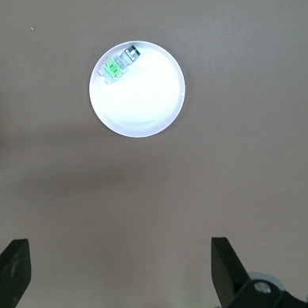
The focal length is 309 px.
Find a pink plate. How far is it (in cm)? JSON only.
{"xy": [147, 107], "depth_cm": 61.4}
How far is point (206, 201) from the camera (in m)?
0.645
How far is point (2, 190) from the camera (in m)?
0.658
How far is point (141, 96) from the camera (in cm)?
61.2
